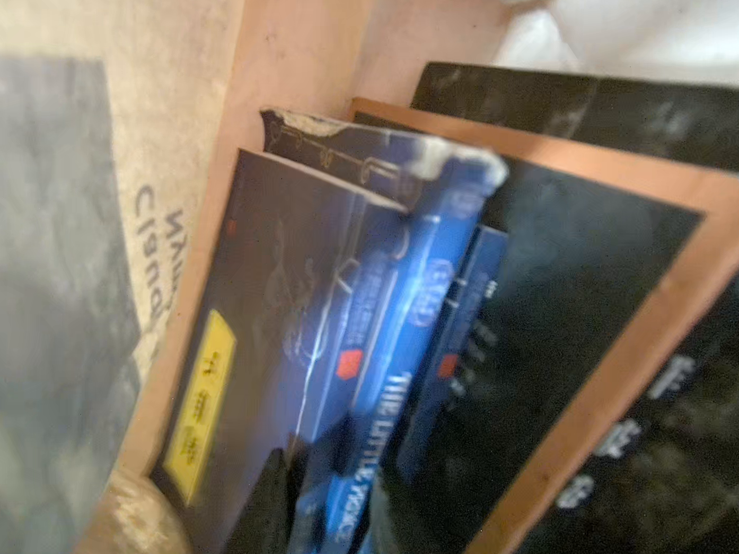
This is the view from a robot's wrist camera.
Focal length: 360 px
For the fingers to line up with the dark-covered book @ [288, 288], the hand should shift 1.2 cm left.
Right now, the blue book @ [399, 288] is 5.0 cm from the gripper tips.
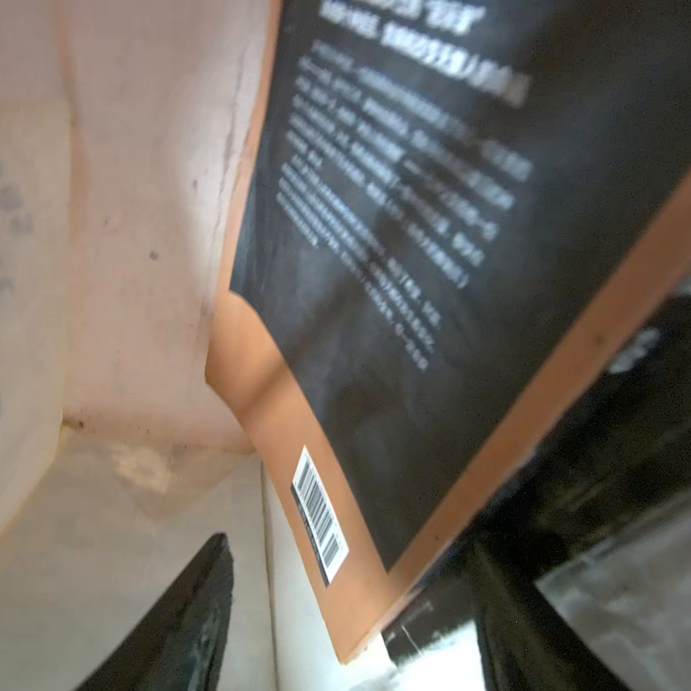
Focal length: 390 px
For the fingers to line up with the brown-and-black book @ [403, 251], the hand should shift 1.3 cm right.
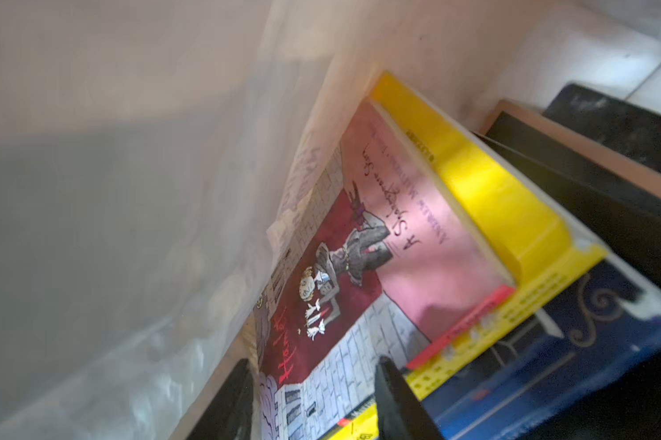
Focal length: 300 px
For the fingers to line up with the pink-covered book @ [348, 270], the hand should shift 1.7 cm right.
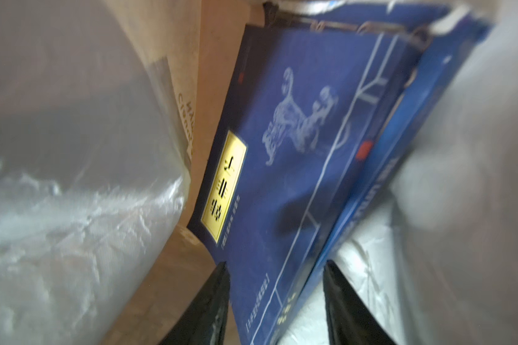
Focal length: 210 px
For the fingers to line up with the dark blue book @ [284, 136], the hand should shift 0.5 cm right.
